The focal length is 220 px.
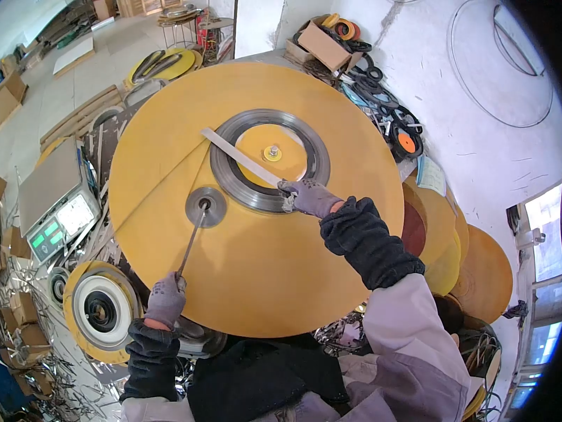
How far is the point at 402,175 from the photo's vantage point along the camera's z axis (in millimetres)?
821

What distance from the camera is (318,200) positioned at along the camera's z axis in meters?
0.421

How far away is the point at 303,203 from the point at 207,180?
10.39 inches

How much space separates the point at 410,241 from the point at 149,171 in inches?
55.18

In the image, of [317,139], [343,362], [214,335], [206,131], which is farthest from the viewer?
[317,139]

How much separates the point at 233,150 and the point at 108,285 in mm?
503

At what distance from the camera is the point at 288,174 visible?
58.0cm

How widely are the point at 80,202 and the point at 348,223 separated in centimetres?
71.4

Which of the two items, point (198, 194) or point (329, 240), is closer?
point (329, 240)

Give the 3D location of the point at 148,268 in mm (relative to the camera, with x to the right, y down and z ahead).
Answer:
(-329, 145, 456)

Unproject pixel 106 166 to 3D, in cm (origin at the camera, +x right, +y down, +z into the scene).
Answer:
(-58.1, -16.1, 54.6)

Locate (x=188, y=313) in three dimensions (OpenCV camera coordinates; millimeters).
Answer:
(-251, 286, 513)

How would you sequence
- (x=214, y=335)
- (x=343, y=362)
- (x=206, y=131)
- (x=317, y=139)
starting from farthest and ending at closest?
(x=317, y=139), (x=206, y=131), (x=214, y=335), (x=343, y=362)

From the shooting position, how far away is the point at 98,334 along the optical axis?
346mm

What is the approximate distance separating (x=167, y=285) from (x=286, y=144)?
496 millimetres

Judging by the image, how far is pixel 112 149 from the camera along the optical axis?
57.2 cm

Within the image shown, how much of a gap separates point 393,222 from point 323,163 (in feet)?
0.983

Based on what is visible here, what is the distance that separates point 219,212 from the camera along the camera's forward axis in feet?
1.713

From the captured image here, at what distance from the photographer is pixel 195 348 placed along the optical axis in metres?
0.450

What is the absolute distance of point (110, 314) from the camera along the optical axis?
0.378 m

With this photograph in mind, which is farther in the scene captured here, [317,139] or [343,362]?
[317,139]

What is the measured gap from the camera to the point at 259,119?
2.070ft

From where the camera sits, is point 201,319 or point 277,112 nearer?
point 201,319
